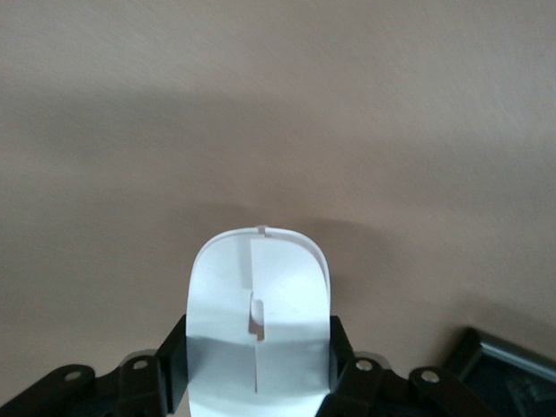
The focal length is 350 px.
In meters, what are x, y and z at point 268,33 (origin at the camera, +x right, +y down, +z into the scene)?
(-0.004, -0.077, 0.153)

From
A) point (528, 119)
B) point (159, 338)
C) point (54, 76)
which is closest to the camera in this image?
point (528, 119)

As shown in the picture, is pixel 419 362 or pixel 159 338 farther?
pixel 159 338

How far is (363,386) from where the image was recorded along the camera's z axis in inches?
4.00

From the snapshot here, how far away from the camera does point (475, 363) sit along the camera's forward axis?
16.2 cm

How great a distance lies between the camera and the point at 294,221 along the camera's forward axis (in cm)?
17.3

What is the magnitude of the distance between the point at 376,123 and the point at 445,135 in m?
0.030

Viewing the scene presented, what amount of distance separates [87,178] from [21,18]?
0.079 meters

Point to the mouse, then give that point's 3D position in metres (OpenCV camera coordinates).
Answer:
(259, 321), at (-0.007, 0.040, 0.124)

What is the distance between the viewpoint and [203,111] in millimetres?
166

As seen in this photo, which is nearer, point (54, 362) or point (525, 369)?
point (525, 369)

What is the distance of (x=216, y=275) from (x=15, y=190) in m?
0.143

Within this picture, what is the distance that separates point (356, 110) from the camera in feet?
0.510

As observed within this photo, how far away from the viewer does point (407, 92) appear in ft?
0.493

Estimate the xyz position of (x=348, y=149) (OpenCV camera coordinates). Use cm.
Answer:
(3.3, -2.7, 16.0)

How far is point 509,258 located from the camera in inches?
6.37

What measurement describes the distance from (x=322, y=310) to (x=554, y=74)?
0.134m

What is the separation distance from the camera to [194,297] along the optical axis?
0.129 m
